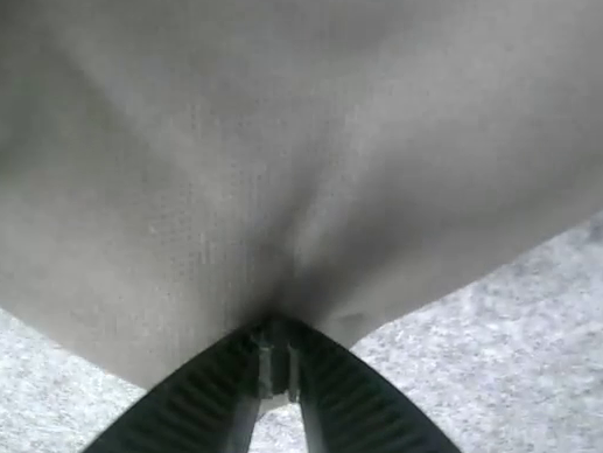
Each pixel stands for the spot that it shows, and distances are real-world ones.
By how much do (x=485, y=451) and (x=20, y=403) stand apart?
6.69 inches

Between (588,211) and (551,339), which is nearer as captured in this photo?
(588,211)

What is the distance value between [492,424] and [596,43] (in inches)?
4.82

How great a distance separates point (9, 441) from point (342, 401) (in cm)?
18.2

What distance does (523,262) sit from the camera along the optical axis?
12.7 centimetres

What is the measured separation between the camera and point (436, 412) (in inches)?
6.68

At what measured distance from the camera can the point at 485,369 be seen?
0.503 ft

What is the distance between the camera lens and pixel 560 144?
111 mm

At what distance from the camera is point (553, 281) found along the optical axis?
5.12 inches

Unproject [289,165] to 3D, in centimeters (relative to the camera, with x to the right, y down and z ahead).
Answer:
(-0.3, -1.4, 11.9)

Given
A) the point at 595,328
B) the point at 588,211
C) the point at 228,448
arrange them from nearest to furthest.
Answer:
1. the point at 228,448
2. the point at 588,211
3. the point at 595,328

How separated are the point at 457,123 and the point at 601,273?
0.054 m

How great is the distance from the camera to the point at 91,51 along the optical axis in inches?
4.33

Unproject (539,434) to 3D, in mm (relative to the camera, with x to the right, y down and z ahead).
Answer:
(79, 69, 169)

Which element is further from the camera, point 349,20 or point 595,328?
point 595,328

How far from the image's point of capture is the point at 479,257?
0.421 feet

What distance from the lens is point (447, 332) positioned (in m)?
0.146
